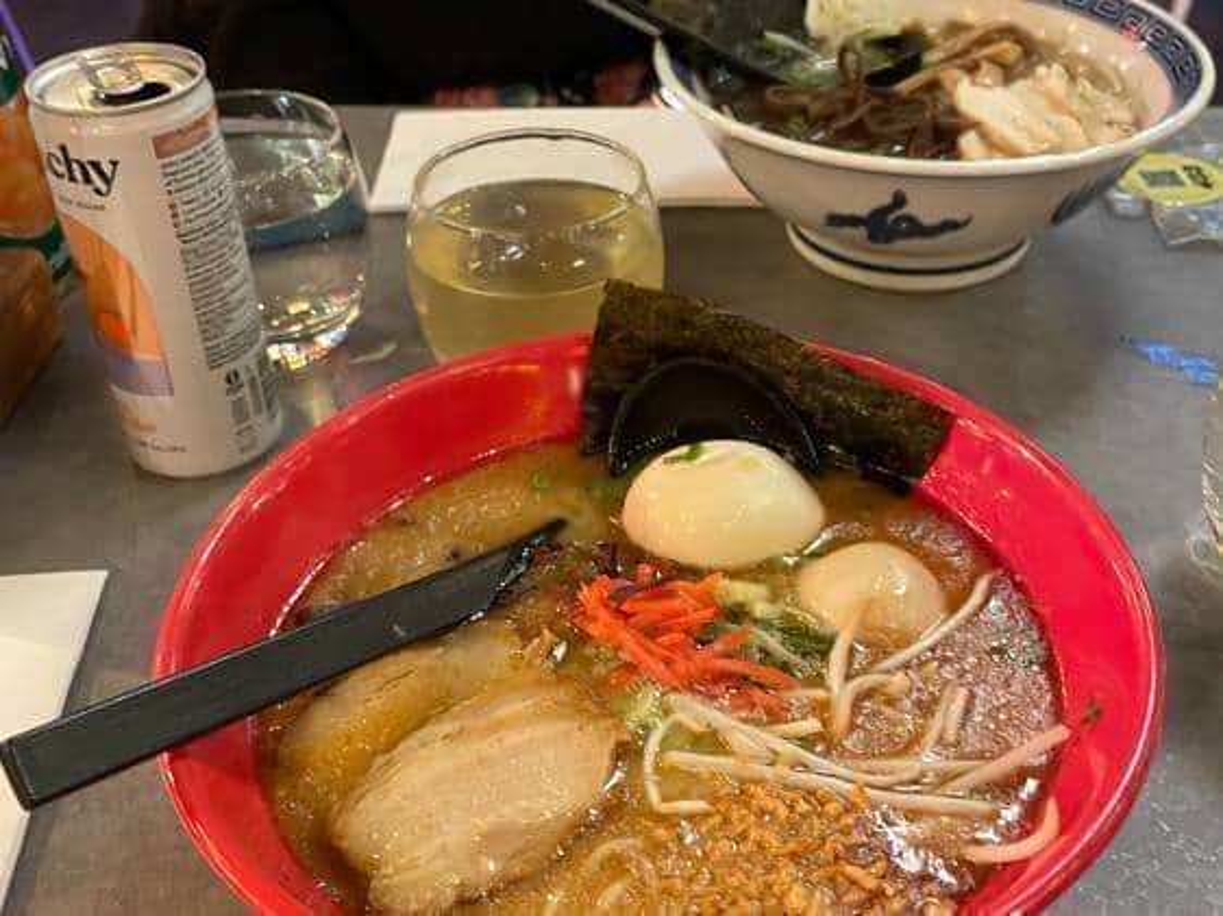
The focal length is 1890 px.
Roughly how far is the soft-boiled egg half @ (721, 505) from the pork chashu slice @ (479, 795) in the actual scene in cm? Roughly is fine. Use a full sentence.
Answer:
The segment joining the soft-boiled egg half @ (721, 505) and the pork chashu slice @ (479, 795) has a length of 12cm.
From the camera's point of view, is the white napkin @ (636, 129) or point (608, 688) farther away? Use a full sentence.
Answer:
Ranking point (608, 688) and the white napkin @ (636, 129) by depth, the farther comes out as the white napkin @ (636, 129).
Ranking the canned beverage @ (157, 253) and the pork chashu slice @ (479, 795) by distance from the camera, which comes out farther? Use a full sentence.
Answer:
Out of the canned beverage @ (157, 253) and the pork chashu slice @ (479, 795), the one further from the camera is the canned beverage.
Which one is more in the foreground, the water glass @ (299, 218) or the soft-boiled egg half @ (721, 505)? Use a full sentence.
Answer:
Of the water glass @ (299, 218) and the soft-boiled egg half @ (721, 505), the lower depth value goes to the soft-boiled egg half.
